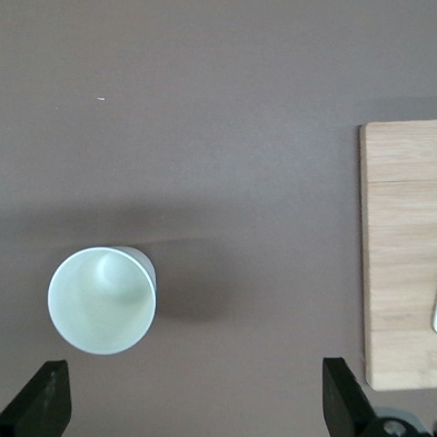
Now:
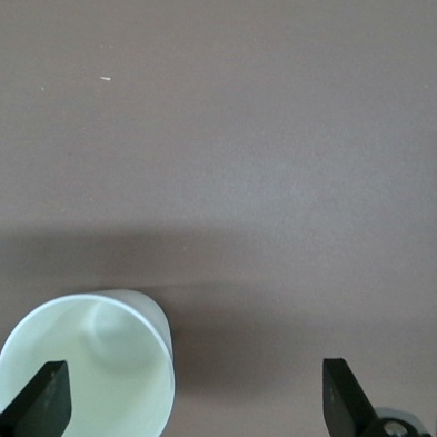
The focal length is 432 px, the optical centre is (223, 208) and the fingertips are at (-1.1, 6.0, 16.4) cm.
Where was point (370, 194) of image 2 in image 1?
[291, 173]
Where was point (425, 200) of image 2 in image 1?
[330, 177]
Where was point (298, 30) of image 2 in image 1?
[237, 58]
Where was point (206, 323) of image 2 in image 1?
[179, 267]
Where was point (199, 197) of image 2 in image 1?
[172, 180]
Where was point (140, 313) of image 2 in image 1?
[136, 260]
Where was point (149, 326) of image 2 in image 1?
[142, 269]
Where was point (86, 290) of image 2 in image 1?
[97, 246]
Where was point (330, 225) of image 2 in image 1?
[264, 196]
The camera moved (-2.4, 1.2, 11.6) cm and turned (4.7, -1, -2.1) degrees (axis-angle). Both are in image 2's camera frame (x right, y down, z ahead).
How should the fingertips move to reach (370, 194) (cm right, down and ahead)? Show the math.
Match in image 1: (291, 173)
Lens distortion: small
Without the rotation = (291, 173) rotated by (-4.7, 1, 2.1) degrees = (299, 211)
Parallax in x = 299 − 370 = -71 px
Pixels from centre = 299 − 223 = 76 px
Depth = (focal length × move right − pixels from centre × move ahead) / parallax = (432 × (-2.4) − 76 × 11.6) / (-71) = (-1036.8 − 881.6) / (-71) = -1918.4 / (-71) = 27.0 cm
Right of the camera = (x − centre x) × depth / focal length = (370 − 223) × 27.0 / 432 = 9.2 cm
Down from the camera = (y − centre y) × depth / focal length = (194 − 208) × 27.0 / 432 = -0.9 cm
Offset = (right, down, depth) − fingertips = (9.2, -0.9, 27.0) − (-1.1, 6.0, 16.4) = (10.3, -6.9, 10.6) cm
If I closed now, would that point be between the fingertips? no
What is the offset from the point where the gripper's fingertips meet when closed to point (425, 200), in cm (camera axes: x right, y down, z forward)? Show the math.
Match in image 1: (330, 177)
Lens distortion: small
Without the rotation = (330, 177) rotated by (-4.7, 1, 2.1) degrees = (338, 217)
Parallax in x = 338 − 425 = -87 px
Pixels from centre = 338 − 223 = 115 px
Depth = (focal length × move right − pixels from centre × move ahead) / parallax = (432 × (-2.4) − 115 × 11.6) / (-87) = (-1036.8 − 1334) / (-87) = -2370.8 / (-87) = 27.3 cm
Right of the camera = (x − centre x) × depth / focal length = (425 − 223) × 27.3 / 432 = 12.8 cm
Down from the camera = (y − centre y) × depth / focal length = (200 − 208) × 27.3 / 432 = -0.5 cm
Offset = (right, down, depth) − fingertips = (12.8, -0.5, 27.3) − (-1.1, 6.0, 16.4) = (13.9, -6.5, 10.9) cm
If I closed now, would that point be between the fingertips? no
